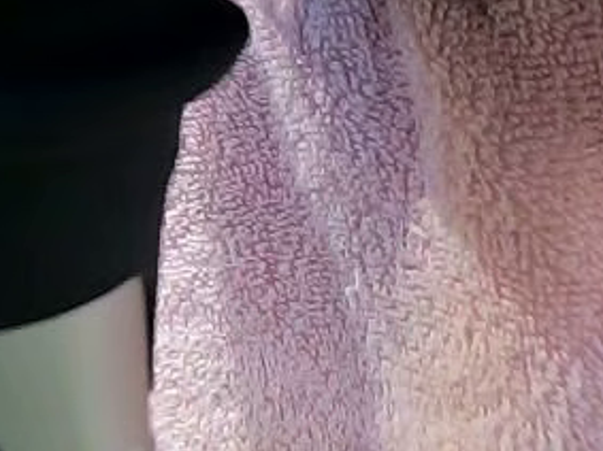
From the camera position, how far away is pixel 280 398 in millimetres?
148

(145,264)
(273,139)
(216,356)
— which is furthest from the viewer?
(216,356)

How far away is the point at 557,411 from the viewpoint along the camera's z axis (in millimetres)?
115

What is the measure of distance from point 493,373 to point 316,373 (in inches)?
1.54

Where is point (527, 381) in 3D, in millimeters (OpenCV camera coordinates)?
(40, 28, 116)

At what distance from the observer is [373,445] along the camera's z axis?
0.459 feet

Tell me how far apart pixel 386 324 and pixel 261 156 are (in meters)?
0.040

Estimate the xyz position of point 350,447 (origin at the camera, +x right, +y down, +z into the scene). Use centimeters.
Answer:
(1.1, 4.6, 14.3)

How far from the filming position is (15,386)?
0.066 metres

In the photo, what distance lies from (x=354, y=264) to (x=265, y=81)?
1.50 inches

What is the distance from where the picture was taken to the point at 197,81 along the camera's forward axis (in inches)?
2.52

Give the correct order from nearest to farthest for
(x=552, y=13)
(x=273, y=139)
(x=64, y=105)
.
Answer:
1. (x=64, y=105)
2. (x=552, y=13)
3. (x=273, y=139)

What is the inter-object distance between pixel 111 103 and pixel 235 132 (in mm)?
75

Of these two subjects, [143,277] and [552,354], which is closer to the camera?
[143,277]

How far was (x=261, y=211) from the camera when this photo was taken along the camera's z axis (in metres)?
0.137

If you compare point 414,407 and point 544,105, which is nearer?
point 544,105

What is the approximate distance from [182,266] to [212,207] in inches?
0.65

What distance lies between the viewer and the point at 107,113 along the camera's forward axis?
56mm

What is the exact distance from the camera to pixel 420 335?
0.124 metres

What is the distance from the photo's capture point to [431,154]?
112mm

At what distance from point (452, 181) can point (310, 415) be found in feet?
0.206

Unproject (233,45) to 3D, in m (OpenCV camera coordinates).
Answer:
(-0.007, -0.018, 0.067)

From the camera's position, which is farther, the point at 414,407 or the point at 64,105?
the point at 414,407
